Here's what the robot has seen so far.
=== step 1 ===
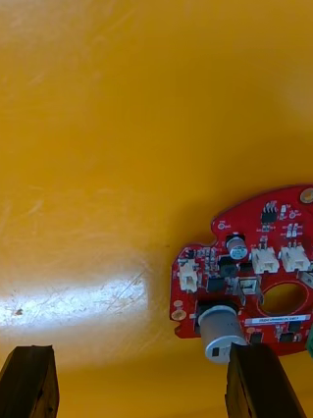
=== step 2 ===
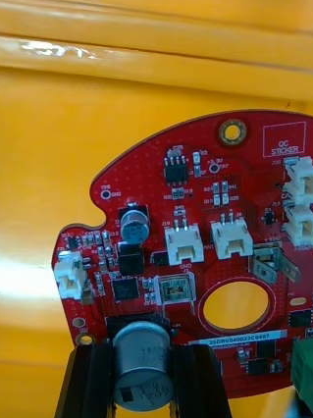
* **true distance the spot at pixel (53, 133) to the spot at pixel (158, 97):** 7.8 cm
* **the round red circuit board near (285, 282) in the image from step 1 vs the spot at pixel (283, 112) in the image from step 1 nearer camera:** The spot at pixel (283, 112) in the image from step 1
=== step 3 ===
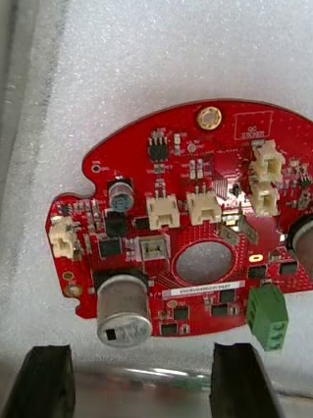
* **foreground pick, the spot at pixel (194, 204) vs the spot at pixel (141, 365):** The spot at pixel (194, 204)
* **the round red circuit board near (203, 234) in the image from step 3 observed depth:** 11.8 cm
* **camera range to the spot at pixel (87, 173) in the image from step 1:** 13.6 cm
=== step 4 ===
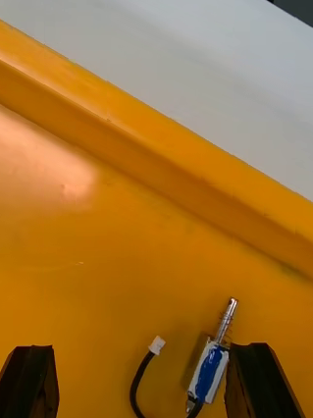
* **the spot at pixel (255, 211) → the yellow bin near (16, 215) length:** 12.3 cm
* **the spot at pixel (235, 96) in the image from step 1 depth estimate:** 13.0 cm
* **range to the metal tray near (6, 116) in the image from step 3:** 10.1 cm
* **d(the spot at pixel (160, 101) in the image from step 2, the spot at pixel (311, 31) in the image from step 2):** 10.8 cm
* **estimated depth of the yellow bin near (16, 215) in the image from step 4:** 20.5 cm
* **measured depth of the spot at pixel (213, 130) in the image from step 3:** 9.7 cm
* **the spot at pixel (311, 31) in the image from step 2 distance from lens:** 24.4 cm
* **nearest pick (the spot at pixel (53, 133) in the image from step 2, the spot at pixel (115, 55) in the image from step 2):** The spot at pixel (115, 55) in the image from step 2
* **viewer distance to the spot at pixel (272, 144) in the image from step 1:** 13.8 cm
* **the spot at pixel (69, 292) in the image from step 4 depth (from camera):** 20.8 cm
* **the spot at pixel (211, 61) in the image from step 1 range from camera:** 12.4 cm
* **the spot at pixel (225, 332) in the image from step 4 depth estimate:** 22.0 cm
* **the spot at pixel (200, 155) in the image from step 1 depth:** 13.7 cm
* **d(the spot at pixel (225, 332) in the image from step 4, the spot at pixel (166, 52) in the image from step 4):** 16.4 cm
